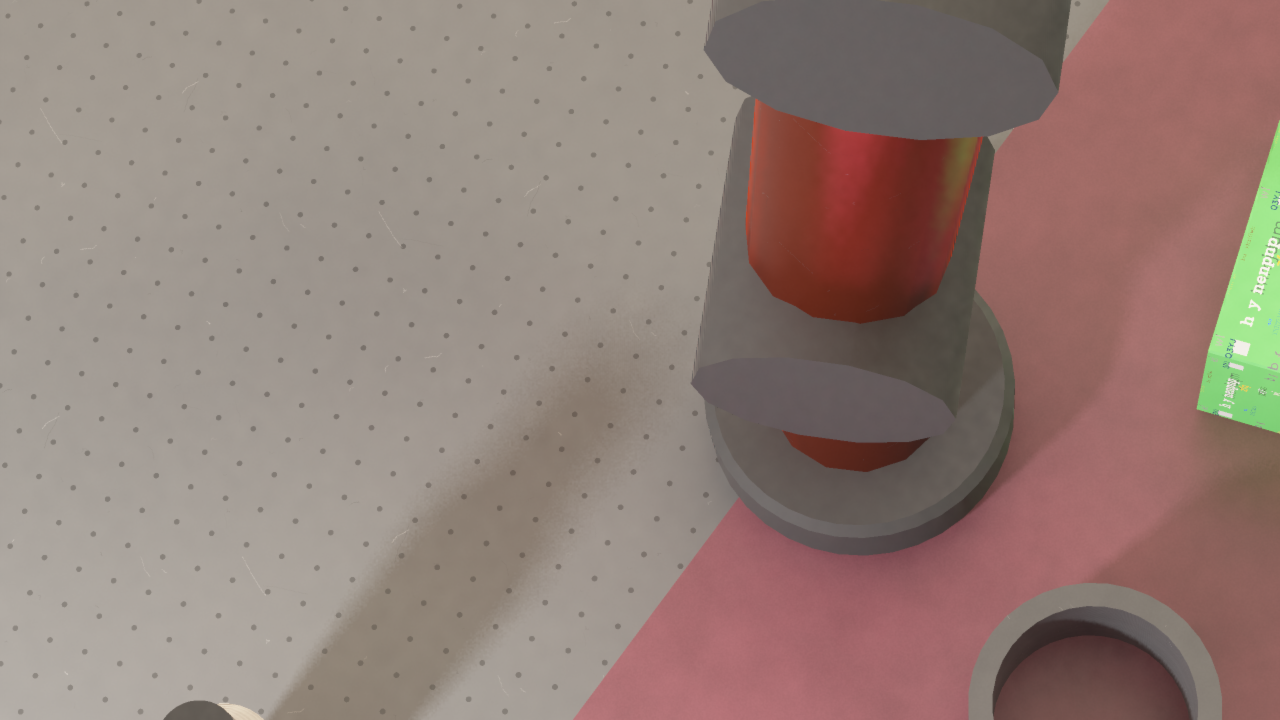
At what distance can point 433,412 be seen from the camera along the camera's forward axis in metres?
1.365

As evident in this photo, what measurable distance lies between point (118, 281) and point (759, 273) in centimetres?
36.3

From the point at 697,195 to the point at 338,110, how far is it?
157 mm

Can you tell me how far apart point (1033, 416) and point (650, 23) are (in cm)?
23.4

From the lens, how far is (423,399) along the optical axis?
1367 mm

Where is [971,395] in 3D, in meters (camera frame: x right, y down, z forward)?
(0.129, 0.014, 1.308)

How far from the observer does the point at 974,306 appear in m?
1.319

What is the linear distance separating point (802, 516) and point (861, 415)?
131mm

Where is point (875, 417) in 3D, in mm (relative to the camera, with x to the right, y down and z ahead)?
(82, 20, 1177)

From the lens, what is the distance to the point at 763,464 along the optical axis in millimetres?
1308

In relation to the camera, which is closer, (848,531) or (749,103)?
(749,103)

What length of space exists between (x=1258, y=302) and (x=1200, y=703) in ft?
0.499

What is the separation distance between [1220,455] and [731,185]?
0.268 meters

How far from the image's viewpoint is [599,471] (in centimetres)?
135.1

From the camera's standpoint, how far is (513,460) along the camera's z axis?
53.37 inches

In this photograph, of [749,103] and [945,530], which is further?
[945,530]

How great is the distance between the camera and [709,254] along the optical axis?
1374 mm

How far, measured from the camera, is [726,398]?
1.185 m

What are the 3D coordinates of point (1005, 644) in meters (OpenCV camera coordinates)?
(0.137, 0.107, 1.263)

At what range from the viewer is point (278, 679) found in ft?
4.387
